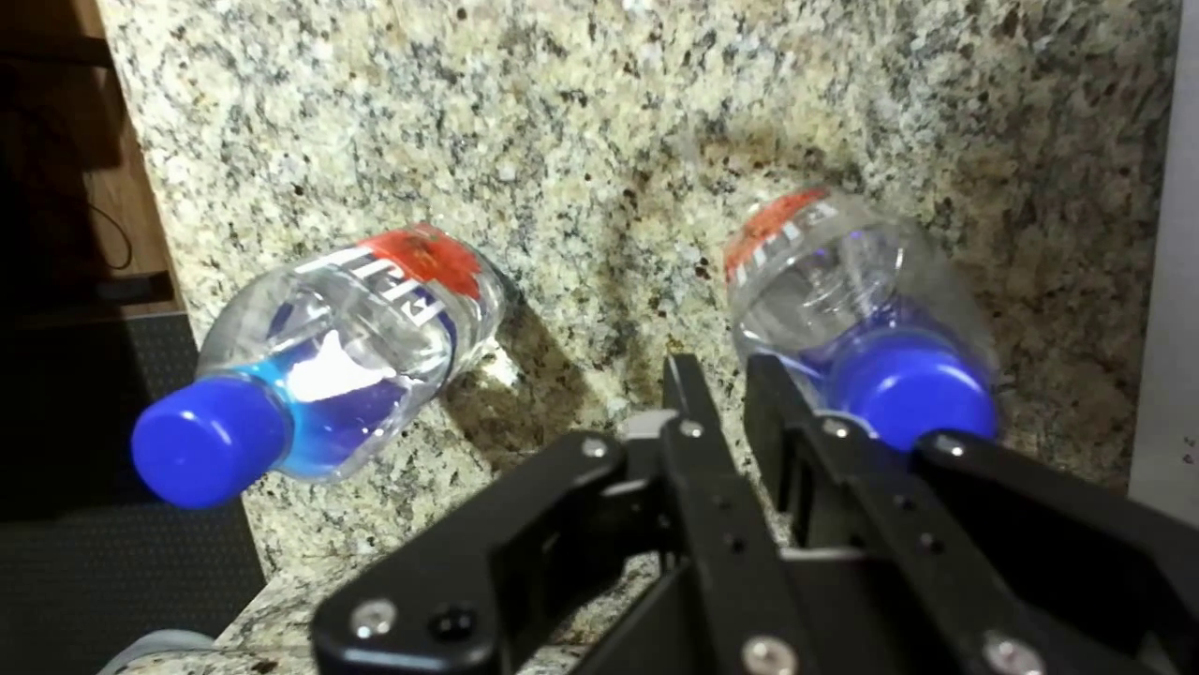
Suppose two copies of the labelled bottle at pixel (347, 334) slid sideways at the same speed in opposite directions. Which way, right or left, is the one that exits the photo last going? right
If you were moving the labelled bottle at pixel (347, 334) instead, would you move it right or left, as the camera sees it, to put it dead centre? right
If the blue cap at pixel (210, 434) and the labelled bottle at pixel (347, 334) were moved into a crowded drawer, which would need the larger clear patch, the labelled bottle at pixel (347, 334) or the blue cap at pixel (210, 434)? the labelled bottle
